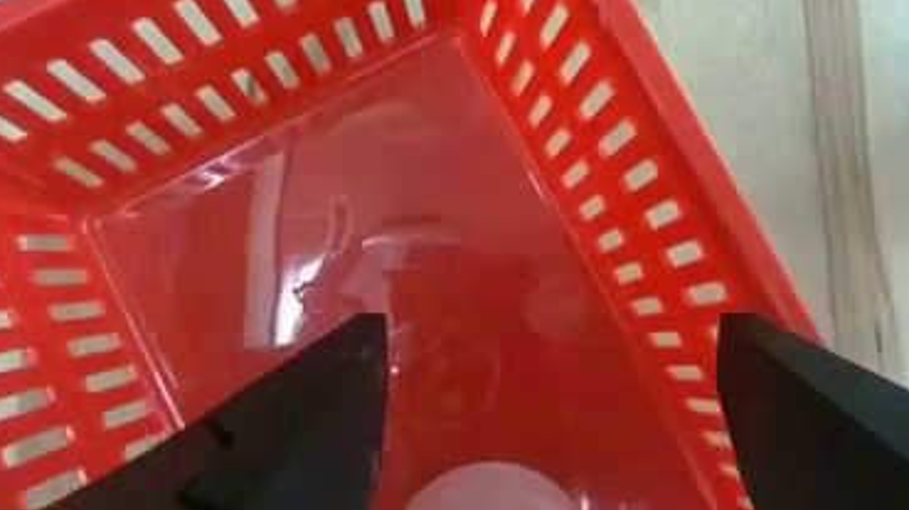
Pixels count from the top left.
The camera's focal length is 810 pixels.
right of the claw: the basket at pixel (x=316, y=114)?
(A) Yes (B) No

B

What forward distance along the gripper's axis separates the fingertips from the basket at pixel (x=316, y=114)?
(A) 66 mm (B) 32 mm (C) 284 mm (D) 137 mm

A

